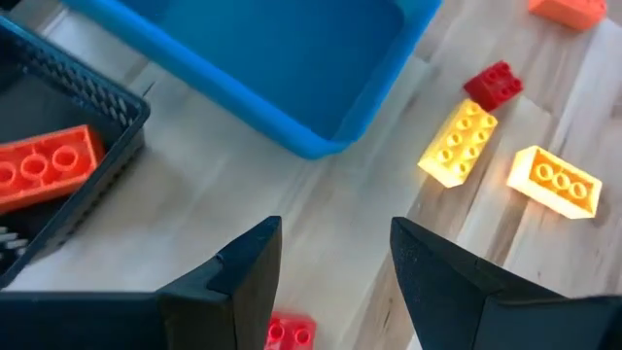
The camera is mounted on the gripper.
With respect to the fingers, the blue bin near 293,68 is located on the left.
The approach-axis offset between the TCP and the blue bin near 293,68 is 6.5 inches.
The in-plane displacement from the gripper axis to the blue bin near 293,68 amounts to 1.0 inches to the left and 2.0 inches up.
